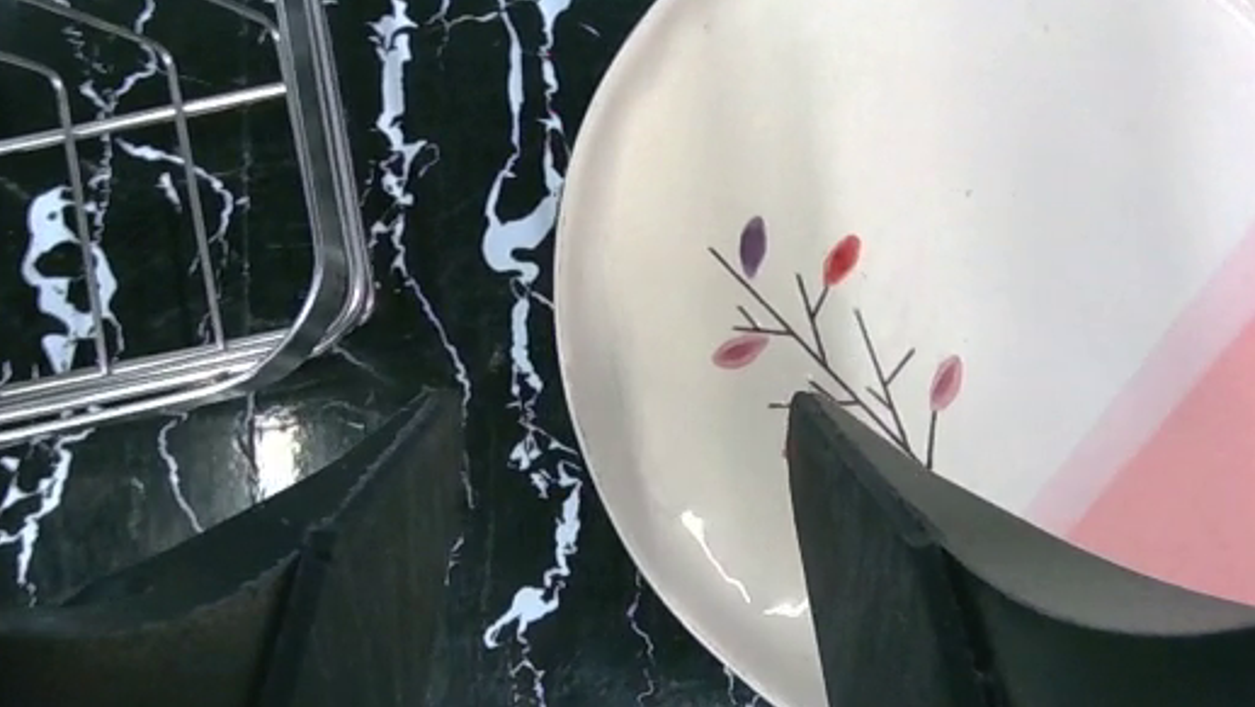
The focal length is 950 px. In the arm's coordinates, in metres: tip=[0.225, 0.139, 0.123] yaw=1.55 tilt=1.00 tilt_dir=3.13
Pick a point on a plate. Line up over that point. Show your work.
Plate: pixel (967, 132)
Where the gripper would land: (630, 418)
Offset right in the picture ~ 0.079 m
Offset up in the picture ~ 0.065 m
Picture right, in the arm's axes = (cos(yaw), sin(yaw)) = (cos(1.55), sin(1.55)) = (0.021, 1.000)
Picture up, in the arm's axes = (-sin(yaw), cos(yaw)) = (-1.000, 0.021)
Move = offset right * picture right + offset up * picture up = 0.079 * (0.021, 1.000) + 0.065 * (-1.000, 0.021) = (-0.063, 0.080) m
Target = tip + move = (0.225, 0.139) + (-0.063, 0.080) = (0.162, 0.219) m
Length of the move = sqrt((-0.063)**2 + 0.080**2) = 0.102 m
Already lined up (within 0.02 m)? 0.102 >= 0.02, so no
